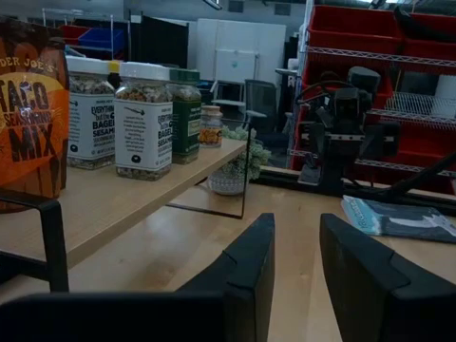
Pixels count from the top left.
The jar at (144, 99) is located 219 mm from the end effector's fingertips.
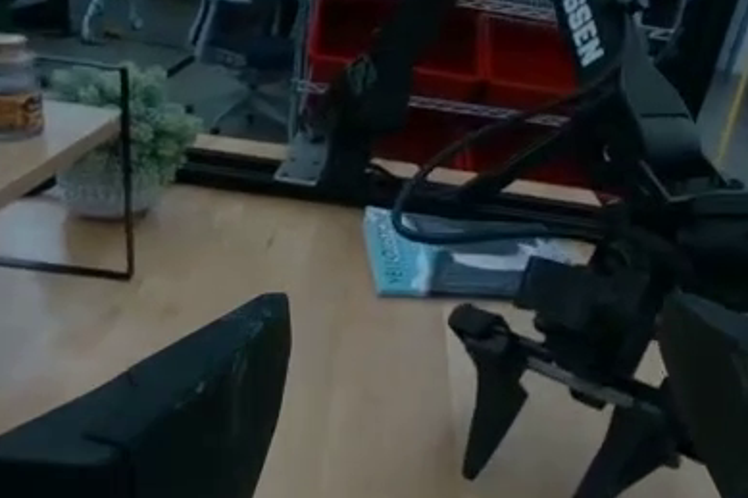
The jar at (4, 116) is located 381 mm from the end effector's fingertips.
